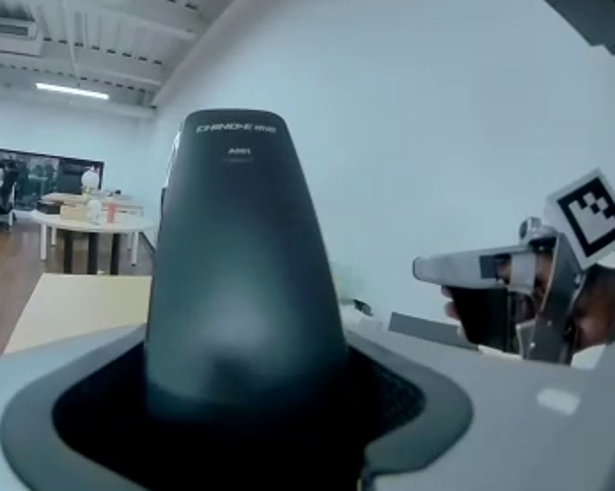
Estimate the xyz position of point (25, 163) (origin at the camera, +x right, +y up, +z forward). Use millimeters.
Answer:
(-4683, 1226, 2794)

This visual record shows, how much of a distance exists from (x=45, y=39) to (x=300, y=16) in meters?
3.881

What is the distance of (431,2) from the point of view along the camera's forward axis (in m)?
0.679

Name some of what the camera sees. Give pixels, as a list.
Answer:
- handset [240,266]

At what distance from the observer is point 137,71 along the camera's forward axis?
299.3 cm

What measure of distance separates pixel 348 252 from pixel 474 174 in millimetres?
497

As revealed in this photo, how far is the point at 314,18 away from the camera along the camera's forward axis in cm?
108.3

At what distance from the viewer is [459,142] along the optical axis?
27.88 inches

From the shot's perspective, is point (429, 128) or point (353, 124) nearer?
point (429, 128)

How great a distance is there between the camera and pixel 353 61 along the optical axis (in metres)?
0.948

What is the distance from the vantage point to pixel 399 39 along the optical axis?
0.794 m

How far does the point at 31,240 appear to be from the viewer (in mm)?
2440

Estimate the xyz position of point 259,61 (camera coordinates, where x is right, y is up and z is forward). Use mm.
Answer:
(-263, 1182, 1449)

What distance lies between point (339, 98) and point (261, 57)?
2.760 ft

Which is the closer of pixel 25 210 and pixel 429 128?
pixel 429 128

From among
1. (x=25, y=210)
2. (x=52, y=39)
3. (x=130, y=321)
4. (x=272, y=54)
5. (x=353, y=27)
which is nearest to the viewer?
(x=130, y=321)

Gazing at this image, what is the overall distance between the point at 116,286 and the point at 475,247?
106.4 centimetres

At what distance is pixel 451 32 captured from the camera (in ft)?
2.175
